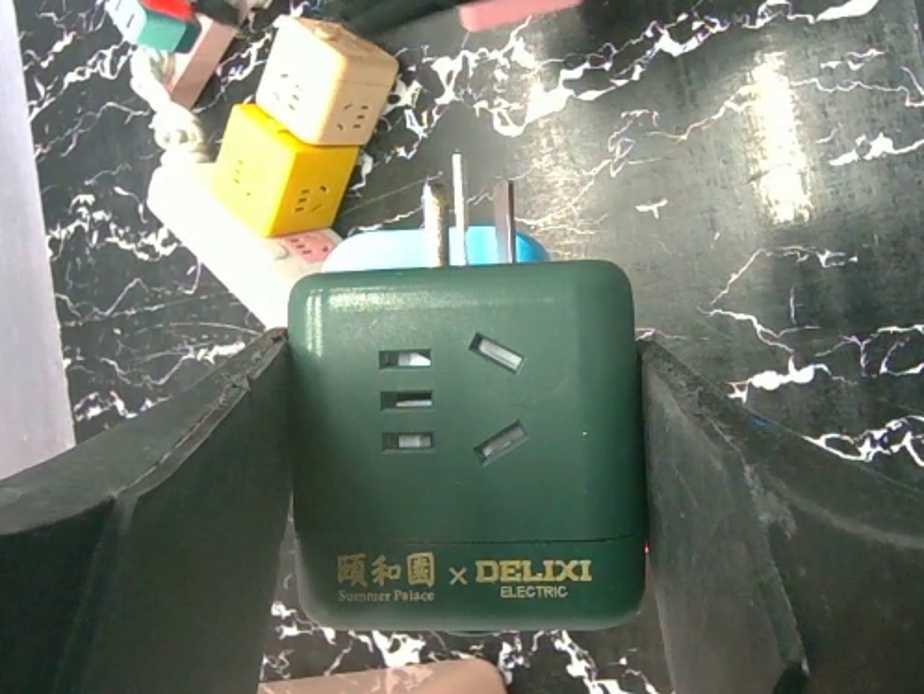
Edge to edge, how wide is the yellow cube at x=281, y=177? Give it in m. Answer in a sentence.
The yellow cube at x=281, y=177 has a width of 0.078 metres.
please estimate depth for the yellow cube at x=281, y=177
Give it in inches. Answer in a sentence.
The estimated depth of the yellow cube at x=281, y=177 from the camera is 18.4 inches.
